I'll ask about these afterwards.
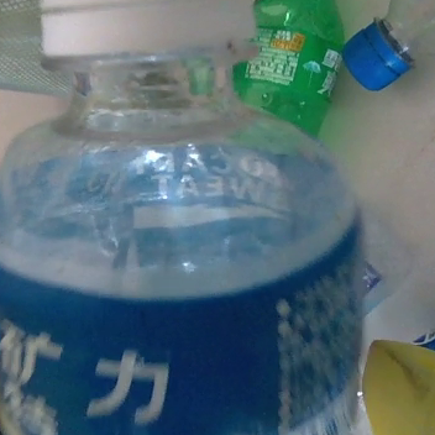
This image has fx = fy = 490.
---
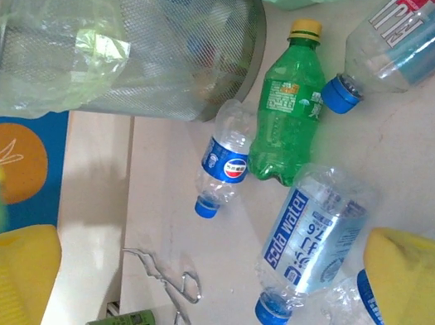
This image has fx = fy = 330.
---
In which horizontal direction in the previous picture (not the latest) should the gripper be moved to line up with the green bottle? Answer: right
